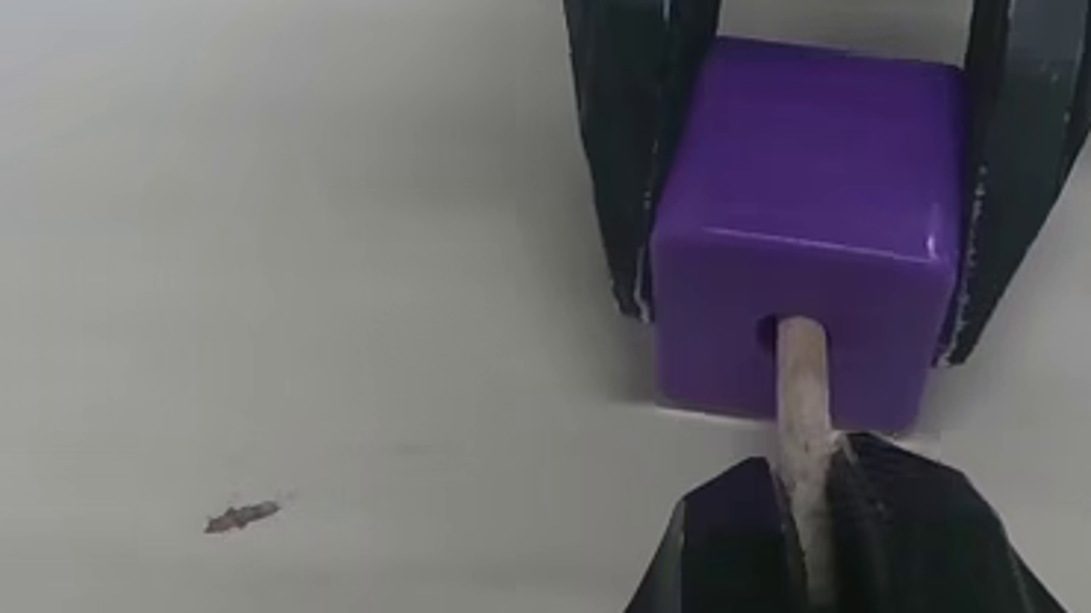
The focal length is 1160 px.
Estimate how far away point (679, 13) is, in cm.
11.5
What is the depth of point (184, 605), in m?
0.116
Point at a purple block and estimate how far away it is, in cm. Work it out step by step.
Pixel: (818, 257)
Endpoints: (657, 217), (958, 253)
Apparent size = √((958 − 657)² + (253 − 217)²) = 303 px
True size ≈ 2.9 cm
Distance = focal length × true size ÷ apparent size = 1160 × 2.9 ÷ 303 = 11.1 cm
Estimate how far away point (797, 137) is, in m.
0.116
